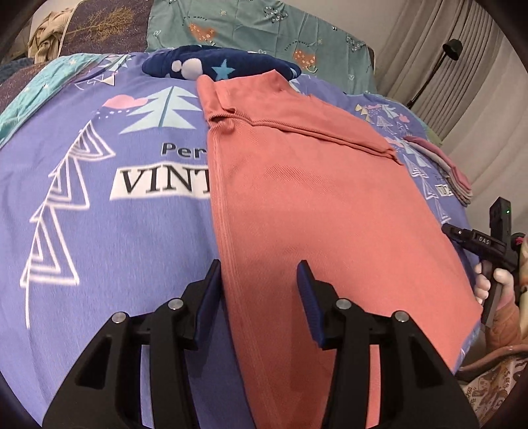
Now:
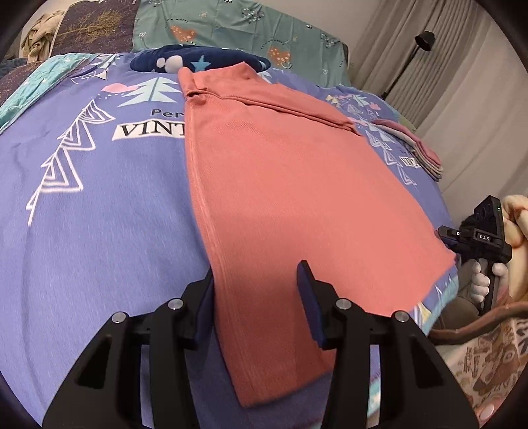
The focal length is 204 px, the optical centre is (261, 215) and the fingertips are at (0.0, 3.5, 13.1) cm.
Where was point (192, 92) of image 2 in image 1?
[217, 116]
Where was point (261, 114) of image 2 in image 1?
[303, 148]
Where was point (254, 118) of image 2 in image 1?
[297, 155]
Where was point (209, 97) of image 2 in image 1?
[237, 123]
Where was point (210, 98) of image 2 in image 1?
[239, 125]
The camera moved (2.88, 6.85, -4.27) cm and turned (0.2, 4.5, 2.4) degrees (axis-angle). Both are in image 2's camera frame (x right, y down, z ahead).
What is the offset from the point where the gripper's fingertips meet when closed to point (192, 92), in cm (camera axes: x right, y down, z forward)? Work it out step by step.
In image 1: (217, 116)
Lens distortion: too large to triangulate
Depth ≈ 23.5 cm
Right of the camera ≈ -9.6 cm
Down from the camera ≈ -17.1 cm
Offset = (right, down, depth) - fingertips = (-9.6, -17.1, 23.5) - (0.0, 3.5, 13.1) = (-9.6, -20.6, 10.4) cm
Between the fingers? no
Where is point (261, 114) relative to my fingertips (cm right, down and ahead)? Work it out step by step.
In image 1: (303, 148)
Lens distortion: too large to triangulate
Depth ≈ 26.8 cm
Right of the camera ≈ 0.0 cm
Down from the camera ≈ -14.5 cm
Offset = (right, down, depth) - fingertips = (0.0, -14.5, 26.8) - (0.0, 3.5, 13.1) = (0.0, -18.0, 13.7) cm
Between the fingers? no
